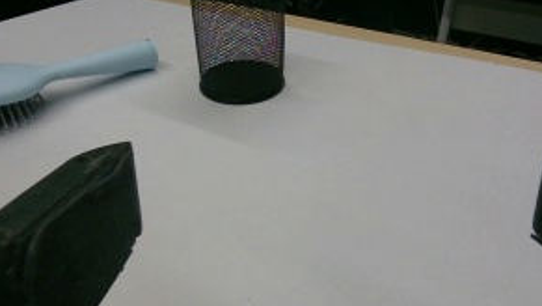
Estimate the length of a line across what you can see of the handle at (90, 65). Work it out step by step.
True size ≈ 10.0 cm
Edges: (46, 74), (154, 53)
Size in the image = √((154 - 46)² + (74 - 53)²) = 110 px
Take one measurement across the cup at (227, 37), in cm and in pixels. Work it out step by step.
True size ≈ 7.5 cm
Edges: (196, 37), (284, 37)
Size in the image = 284 - 196 = 88 px
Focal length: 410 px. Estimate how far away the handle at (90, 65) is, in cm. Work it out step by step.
Depth = focal length · true size / size in the image = 410 · 10.0 / 110 = 37.3 cm
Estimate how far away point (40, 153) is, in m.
0.303
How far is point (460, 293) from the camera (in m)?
0.209
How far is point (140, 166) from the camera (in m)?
0.292
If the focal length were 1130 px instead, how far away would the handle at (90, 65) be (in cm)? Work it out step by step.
Depth = focal length · true size / size in the image = 1130 · 10.0 / 110 = 102.7 cm
